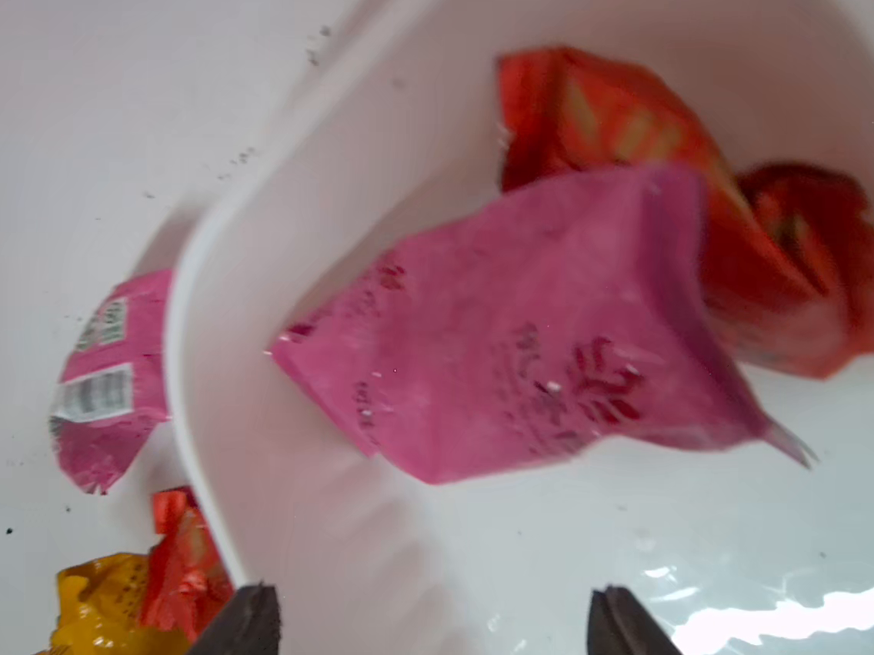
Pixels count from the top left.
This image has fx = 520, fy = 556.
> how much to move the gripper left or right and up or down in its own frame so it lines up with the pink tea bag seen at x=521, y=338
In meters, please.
right 0.014, then up 0.038
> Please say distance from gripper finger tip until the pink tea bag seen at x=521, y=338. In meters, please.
0.051
